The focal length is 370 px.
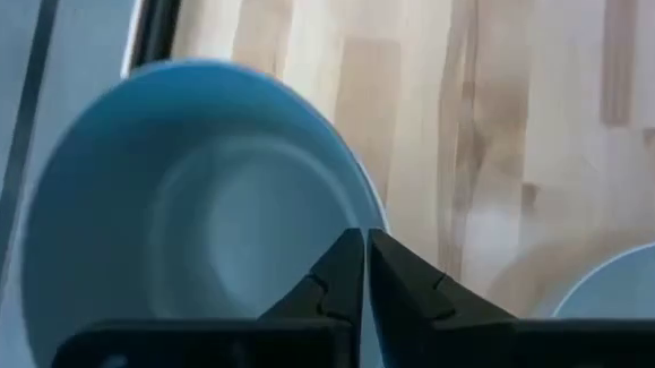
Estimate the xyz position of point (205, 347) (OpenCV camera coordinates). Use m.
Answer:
(-0.012, 0.016, 0.035)

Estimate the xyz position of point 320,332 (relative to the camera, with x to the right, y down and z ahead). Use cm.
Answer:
(-0.1, 1.4, 3.4)

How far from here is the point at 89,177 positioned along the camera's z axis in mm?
160

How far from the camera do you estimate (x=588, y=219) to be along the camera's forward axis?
0.762 feet

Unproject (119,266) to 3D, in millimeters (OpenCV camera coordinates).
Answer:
(-100, 40, 176)

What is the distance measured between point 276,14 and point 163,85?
0.17 m

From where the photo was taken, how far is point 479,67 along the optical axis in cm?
25.5

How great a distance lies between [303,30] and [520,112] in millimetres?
169

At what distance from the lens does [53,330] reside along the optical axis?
14.9 cm

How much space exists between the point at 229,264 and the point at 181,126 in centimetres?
7.3

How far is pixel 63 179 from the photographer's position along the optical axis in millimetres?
152

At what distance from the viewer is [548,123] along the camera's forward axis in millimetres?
243

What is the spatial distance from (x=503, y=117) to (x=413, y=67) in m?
0.07

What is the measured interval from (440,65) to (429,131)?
4.9 centimetres

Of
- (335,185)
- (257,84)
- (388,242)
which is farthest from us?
(335,185)

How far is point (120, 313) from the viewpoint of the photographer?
17.1 centimetres

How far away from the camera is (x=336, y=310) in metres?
0.06

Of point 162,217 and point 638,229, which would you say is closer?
point 162,217

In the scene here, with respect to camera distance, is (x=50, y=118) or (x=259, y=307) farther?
(x=50, y=118)

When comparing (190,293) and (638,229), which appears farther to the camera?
(638,229)

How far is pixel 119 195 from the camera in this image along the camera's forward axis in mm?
173

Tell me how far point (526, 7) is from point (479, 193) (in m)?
0.14

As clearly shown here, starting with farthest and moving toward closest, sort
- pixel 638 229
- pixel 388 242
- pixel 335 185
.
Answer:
pixel 638 229 > pixel 335 185 > pixel 388 242
